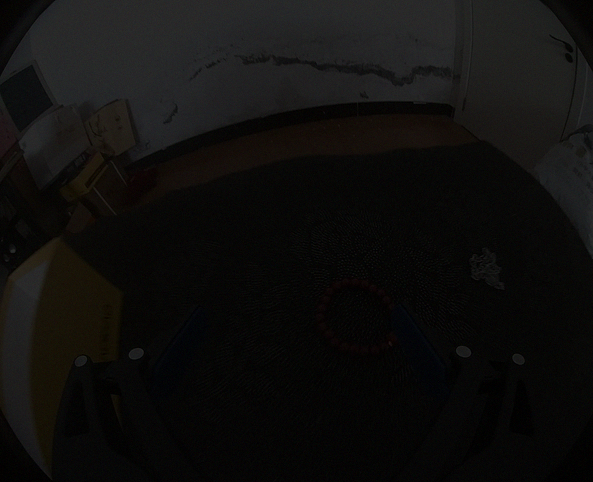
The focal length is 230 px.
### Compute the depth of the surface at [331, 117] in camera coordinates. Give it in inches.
51.1 in.

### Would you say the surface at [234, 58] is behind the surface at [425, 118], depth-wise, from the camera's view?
No.

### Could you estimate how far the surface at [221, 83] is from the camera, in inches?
40.3 in.

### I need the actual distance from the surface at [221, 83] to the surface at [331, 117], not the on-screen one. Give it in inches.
28.2 in.

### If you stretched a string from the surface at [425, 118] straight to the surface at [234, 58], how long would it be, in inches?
51.8 in.

